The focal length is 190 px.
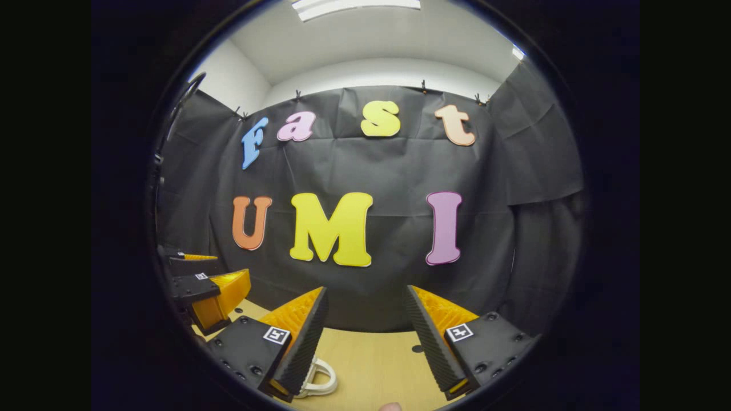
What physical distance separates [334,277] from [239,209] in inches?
26.77

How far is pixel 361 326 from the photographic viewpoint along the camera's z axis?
0.737 meters

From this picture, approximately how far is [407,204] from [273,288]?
78.3 cm

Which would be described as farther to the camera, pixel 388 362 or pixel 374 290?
pixel 374 290

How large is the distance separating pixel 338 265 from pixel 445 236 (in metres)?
0.446

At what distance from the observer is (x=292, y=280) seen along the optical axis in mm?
793

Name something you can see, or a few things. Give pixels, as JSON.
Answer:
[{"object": "white handle", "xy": [317, 378]}]

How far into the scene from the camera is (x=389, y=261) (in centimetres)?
71.2

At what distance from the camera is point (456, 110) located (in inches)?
27.72

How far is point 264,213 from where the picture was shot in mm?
831

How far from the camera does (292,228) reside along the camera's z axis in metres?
0.798

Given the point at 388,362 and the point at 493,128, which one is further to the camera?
the point at 493,128

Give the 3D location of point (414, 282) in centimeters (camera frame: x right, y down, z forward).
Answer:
(20.8, 26.9, 69.3)

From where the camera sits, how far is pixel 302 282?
780mm

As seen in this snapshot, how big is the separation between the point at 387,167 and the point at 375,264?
1.467ft

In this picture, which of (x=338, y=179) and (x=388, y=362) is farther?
(x=338, y=179)

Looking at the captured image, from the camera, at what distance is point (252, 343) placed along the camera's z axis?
5.4 centimetres

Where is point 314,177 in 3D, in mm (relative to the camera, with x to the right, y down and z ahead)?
(-206, -225, 776)
